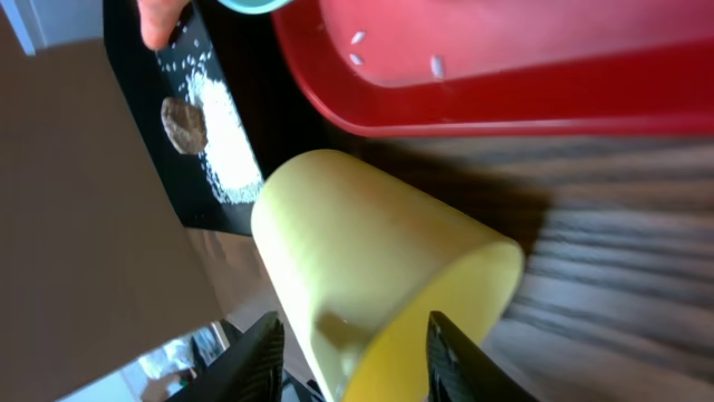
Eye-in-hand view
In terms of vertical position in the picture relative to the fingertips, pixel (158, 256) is further up.
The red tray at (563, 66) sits 83 millimetres from the gripper's fingertips.
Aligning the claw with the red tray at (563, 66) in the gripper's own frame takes 50 millimetres right and 64 millimetres up.
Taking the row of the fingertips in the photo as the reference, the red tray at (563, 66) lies above it.
